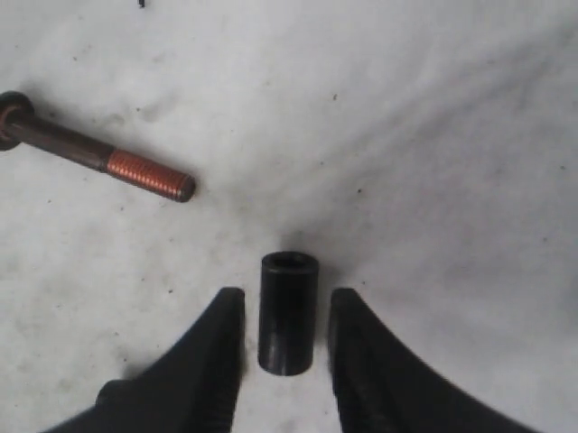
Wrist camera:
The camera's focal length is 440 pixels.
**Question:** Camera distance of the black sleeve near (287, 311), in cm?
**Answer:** 13.5 centimetres

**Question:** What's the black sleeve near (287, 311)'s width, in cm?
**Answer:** 1.8 centimetres

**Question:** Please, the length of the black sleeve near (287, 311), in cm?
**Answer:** 3.8 centimetres

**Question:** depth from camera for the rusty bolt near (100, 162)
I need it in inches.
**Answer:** 5.7 inches

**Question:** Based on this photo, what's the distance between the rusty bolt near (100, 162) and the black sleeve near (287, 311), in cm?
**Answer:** 7.7 centimetres

